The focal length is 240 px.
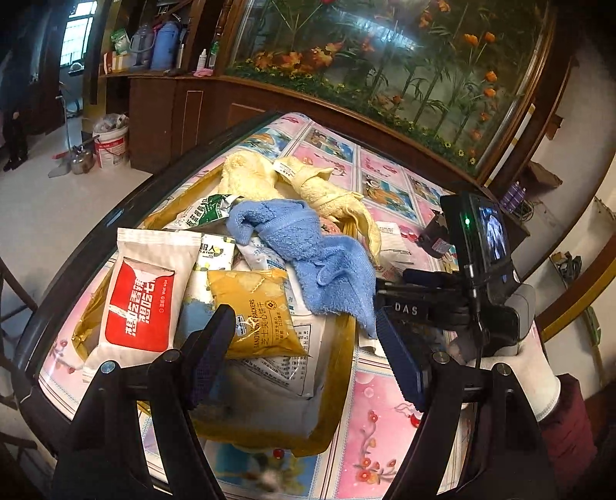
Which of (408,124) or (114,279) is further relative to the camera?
(408,124)

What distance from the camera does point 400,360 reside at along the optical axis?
0.081 meters

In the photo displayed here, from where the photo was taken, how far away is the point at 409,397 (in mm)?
68

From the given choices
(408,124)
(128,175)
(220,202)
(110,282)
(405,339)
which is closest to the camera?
(405,339)

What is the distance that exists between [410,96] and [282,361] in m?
1.472

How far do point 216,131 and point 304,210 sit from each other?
4.620ft

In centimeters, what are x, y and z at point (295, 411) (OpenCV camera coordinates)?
(-0.7, 11.9, 14.7)

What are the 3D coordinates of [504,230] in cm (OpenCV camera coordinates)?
(17.6, -1.9, 15.4)

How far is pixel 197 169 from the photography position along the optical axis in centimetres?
32.2

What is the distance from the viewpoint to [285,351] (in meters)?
0.146

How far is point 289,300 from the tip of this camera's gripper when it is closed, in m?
0.081

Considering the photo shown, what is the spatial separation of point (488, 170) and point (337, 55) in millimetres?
1170

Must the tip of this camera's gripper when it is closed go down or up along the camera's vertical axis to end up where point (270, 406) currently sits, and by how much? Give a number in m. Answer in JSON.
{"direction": "down", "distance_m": 0.078}

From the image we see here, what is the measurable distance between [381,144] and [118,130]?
173.9 cm

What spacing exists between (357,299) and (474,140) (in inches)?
63.09

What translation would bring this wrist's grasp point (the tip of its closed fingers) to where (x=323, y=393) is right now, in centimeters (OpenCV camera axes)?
(1.3, 6.6, 1.6)

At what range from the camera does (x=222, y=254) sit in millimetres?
187

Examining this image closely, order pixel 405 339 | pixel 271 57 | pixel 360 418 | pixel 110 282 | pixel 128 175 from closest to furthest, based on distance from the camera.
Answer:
pixel 405 339 < pixel 110 282 < pixel 360 418 < pixel 271 57 < pixel 128 175

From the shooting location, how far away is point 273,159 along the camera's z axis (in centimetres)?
40.1

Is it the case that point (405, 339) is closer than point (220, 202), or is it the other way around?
point (405, 339)

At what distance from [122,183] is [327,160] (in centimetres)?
151.1

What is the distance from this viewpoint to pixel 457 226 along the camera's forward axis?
0.145 meters

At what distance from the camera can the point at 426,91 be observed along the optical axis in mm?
1015

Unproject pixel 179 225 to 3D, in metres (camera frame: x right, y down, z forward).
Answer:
(-0.114, -0.024, 0.194)

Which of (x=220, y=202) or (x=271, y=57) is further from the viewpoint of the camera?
(x=271, y=57)

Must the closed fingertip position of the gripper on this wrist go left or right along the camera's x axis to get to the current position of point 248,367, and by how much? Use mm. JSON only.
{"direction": "left", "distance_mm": 41}

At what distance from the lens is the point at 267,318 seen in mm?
144
